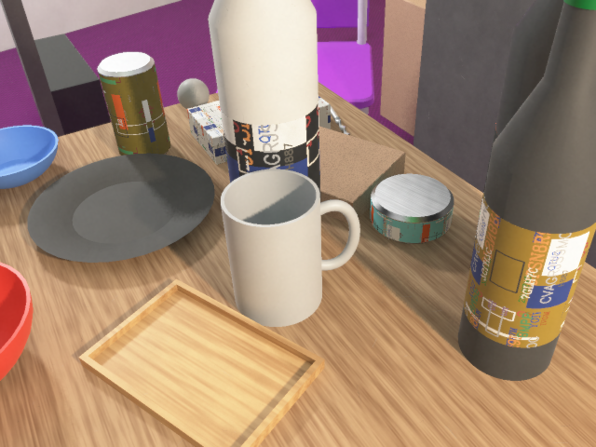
Input: Not the pixel distance, the real one: how far is the can located at (134, 103) from the tray located at (203, 368)? Use centimetres. A rough figure will do.
Output: 35 centimeters
Input: What depth does the camera see the tray located at (203, 368) at? Use centimetres. A rough figure will do.
Output: 49 centimeters
Input: How far into the scene is the can located at (134, 103), counting from the camera? Use centimetres. A rough figure will do.
Output: 70 centimeters
Input: Is pixel (405, 279) nearer than 31 centimeters to the camera or not?
Output: No
Input: How far away does the mug located at (279, 250) sit from the point where this was shot? Use centimetres. A rough figure will do.
Output: 47 centimeters
Input: Would you say pixel (117, 197) lies more than 100 centimeters from where the camera is?
Output: No
Input: From where this photo was taken, how far away is pixel (479, 264)? Use centimetres. A rough figure will do.
Output: 44 centimeters
